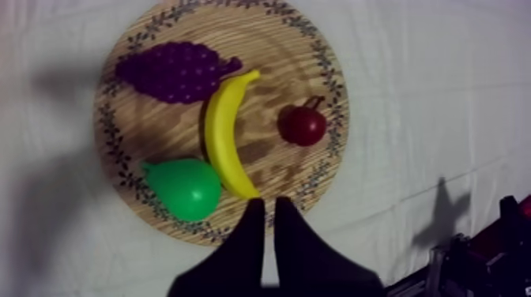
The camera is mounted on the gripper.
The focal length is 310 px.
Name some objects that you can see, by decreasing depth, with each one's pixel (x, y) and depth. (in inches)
- round wooden plate: [295, 63]; 15.2 in
- red cherry: [303, 125]; 13.9 in
- yellow banana: [221, 113]; 13.1 in
- purple grape bunch: [186, 73]; 11.9 in

